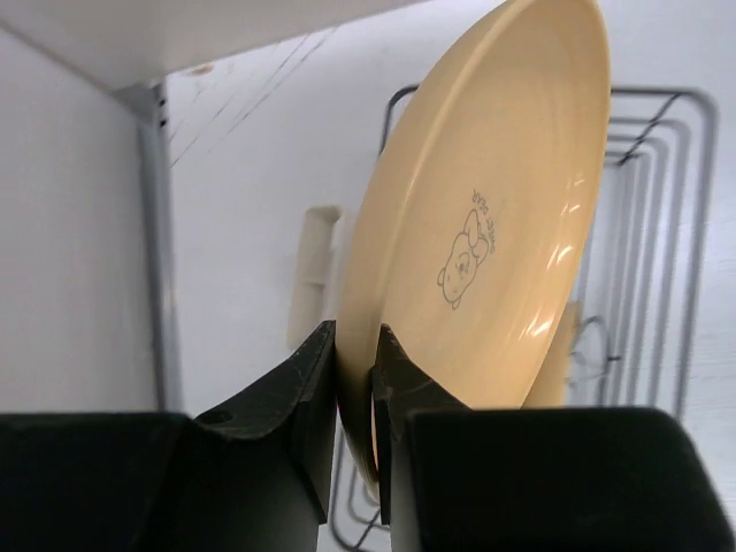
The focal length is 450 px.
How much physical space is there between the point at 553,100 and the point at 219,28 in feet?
1.540

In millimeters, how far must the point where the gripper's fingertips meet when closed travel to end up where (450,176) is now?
67

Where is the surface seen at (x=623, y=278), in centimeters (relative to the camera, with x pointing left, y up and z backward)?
(-24.3, 0.3, -43.0)

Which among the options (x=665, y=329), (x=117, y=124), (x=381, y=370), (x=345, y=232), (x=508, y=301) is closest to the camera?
(x=381, y=370)

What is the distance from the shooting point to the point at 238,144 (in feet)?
1.842

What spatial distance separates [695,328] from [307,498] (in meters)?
0.454

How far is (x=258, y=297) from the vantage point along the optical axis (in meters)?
0.541

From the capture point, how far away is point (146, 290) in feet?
2.122

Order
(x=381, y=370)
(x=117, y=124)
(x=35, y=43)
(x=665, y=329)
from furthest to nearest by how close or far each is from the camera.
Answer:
(x=117, y=124), (x=35, y=43), (x=665, y=329), (x=381, y=370)

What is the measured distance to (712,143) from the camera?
0.417 m

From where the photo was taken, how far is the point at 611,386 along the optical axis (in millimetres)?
427

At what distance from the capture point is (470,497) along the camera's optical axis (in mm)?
30

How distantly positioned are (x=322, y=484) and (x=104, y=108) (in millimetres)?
690

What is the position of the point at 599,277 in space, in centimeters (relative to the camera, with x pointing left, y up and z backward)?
(-22.3, 0.5, -43.6)

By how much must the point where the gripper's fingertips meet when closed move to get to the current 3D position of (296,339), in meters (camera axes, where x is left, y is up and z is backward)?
(0.058, -0.032, -0.231)

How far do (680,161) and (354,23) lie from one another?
1.252 feet

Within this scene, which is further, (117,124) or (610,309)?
(117,124)

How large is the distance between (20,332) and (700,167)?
695 millimetres

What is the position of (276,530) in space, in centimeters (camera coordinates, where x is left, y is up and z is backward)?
(1.4, -3.7, -6.6)

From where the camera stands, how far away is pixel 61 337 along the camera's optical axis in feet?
1.669

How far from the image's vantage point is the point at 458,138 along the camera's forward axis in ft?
0.526

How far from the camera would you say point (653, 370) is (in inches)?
16.48

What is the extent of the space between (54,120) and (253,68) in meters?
0.247

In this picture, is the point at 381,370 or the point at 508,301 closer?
the point at 381,370

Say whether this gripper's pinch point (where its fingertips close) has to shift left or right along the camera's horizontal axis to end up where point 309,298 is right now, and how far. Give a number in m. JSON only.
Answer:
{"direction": "left", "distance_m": 0.046}

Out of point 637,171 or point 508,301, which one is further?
point 637,171

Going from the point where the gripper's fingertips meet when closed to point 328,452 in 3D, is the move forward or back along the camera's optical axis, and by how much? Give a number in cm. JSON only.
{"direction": "back", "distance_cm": 3.8}
